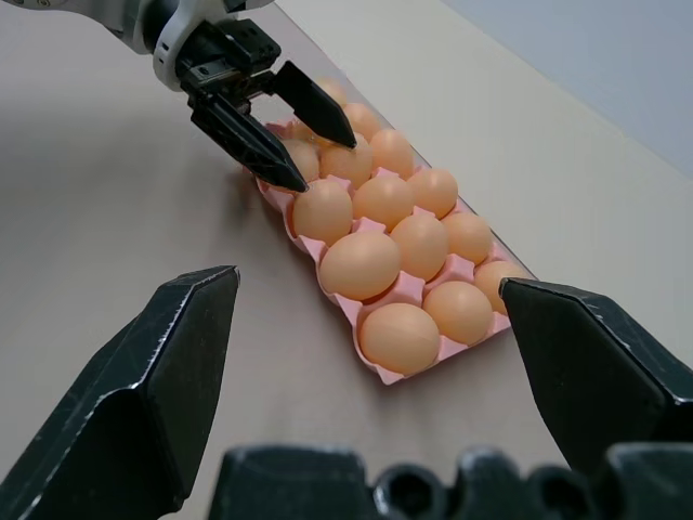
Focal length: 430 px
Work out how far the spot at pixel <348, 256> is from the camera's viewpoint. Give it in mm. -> 246 millimetres.
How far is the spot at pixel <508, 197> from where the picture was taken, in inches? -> 16.4 inches.
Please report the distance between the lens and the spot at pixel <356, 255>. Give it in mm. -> 245 millimetres.
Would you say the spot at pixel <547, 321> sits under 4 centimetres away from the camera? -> Nope.
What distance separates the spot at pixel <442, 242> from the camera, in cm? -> 27.3 centimetres.
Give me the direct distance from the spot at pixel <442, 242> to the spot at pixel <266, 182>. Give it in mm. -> 117 millimetres.
